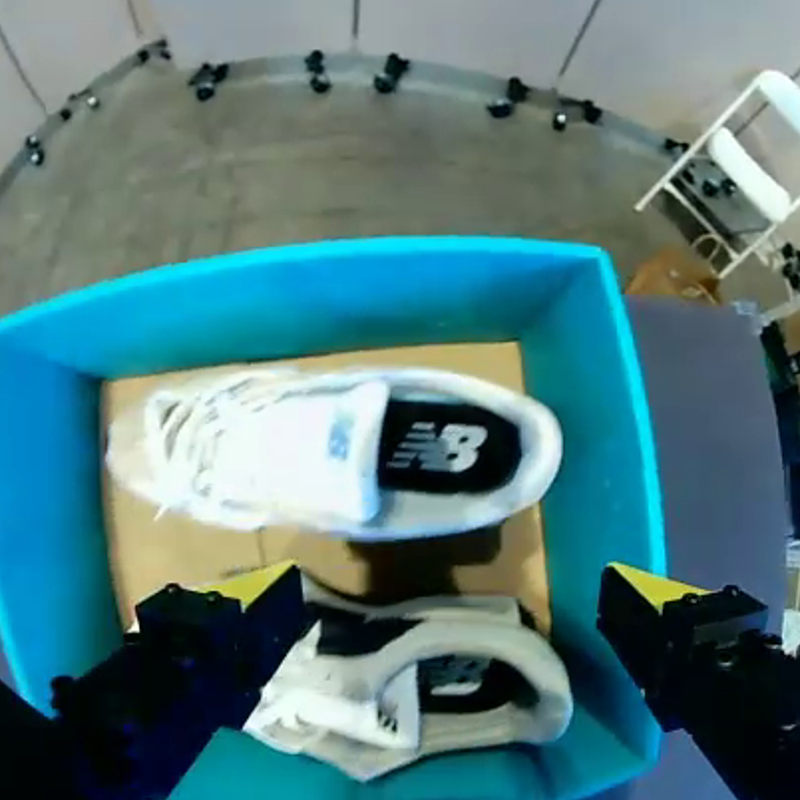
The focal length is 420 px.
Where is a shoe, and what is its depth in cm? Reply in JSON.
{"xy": [361, 454], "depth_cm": 17.3}
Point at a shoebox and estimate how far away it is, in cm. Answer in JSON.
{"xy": [397, 291], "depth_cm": 21.7}
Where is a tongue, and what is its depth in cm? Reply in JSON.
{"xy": [321, 436], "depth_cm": 18.1}
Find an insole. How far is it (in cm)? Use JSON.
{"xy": [440, 446], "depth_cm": 25.7}
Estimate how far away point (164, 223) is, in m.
1.036
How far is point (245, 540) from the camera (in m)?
0.268
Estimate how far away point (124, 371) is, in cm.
25.0
